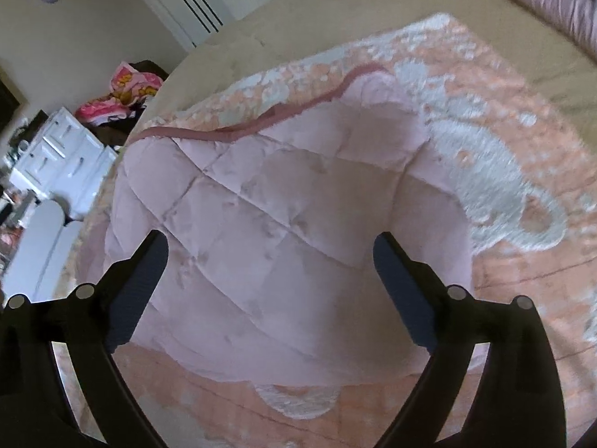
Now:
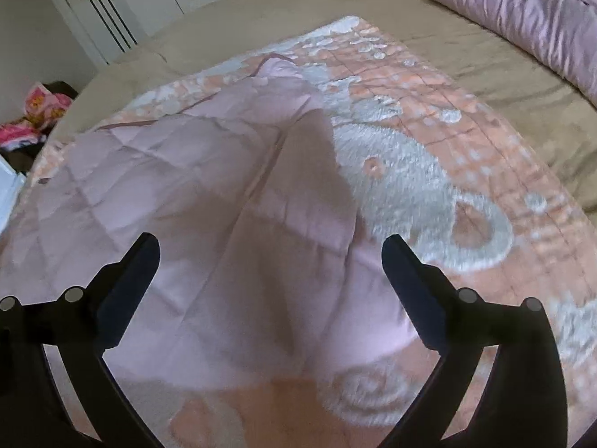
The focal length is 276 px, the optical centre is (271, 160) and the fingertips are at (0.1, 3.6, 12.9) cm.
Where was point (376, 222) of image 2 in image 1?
[465, 204]
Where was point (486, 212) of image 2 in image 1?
[548, 205]
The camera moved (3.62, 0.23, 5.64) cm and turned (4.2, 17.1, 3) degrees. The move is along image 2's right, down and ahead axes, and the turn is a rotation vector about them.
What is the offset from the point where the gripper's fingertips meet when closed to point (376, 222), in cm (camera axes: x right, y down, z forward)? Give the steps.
Same point in image 1: (465, 204)
Lens distortion: too large to triangulate
Depth by eye ≈ 21.2 cm
Right of the camera ≈ 8.7 cm
Down from the camera ≈ 5.1 cm
From the fingertips = (right, down, depth) - fingertips = (8.7, 5.1, 21.2) - (0.1, 3.6, 12.9) = (8.6, 1.5, 8.3) cm
Would the fingertips close on that exact spot? no
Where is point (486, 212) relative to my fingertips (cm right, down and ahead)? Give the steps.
Same point in image 1: (548, 205)
Lens distortion: too large to triangulate
Depth by eye ≈ 17.2 cm
Right of the camera ≈ 17.7 cm
Down from the camera ≈ 4.2 cm
From the fingertips = (right, down, depth) - fingertips = (17.7, 4.2, 17.2) - (0.1, 3.6, 12.9) = (17.6, 0.6, 4.3) cm
Would the fingertips close on that exact spot? no
